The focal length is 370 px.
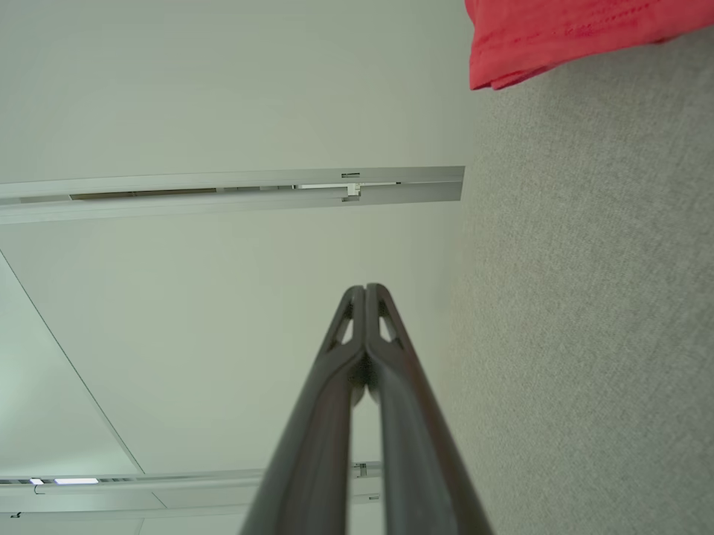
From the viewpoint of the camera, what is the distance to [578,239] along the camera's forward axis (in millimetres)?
200

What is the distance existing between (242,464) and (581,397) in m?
1.31

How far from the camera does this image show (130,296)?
2.770ft

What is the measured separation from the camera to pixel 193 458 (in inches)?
47.75

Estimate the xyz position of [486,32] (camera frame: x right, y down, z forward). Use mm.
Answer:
(65, -117, 179)

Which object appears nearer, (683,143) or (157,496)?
(683,143)

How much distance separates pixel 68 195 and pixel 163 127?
0.859 feet

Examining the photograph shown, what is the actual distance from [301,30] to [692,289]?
0.63m

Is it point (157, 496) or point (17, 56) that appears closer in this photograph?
point (17, 56)

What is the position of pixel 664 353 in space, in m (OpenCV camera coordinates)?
(0.127, 0.036, 0.149)

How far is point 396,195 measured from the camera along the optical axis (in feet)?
2.45

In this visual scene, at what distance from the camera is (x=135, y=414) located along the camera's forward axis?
3.528 feet

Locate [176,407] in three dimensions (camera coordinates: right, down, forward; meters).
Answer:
(-0.530, 0.413, 1.068)

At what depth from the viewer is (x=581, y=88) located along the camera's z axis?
192mm

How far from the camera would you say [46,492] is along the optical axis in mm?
1335

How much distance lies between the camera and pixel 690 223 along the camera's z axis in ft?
0.44

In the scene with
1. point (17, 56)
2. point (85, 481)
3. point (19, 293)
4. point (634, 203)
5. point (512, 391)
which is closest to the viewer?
point (634, 203)

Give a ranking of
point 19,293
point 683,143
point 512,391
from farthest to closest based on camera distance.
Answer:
point 19,293 → point 512,391 → point 683,143

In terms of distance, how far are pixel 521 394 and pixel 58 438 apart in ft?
4.80

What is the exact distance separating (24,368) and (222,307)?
24.14 inches

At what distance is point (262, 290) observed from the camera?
0.86 meters

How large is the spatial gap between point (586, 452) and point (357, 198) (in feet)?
2.01
